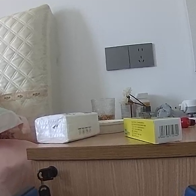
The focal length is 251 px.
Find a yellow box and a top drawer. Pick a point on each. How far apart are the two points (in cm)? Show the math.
Yellow box: pixel (153, 129), depth ≈ 39.4 cm
Top drawer: pixel (142, 190), depth ≈ 43.2 cm
Offset in the image plane ≈ 10.8 cm
Depth offset = 43.2 - 39.4 = 3.8 cm
Total distance = √(offset in the image plane² + depth offset²) = √(10.8² + 3.8²) = 11.4 cm
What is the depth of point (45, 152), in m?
0.459
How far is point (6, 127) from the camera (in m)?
0.612
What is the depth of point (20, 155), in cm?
62.2
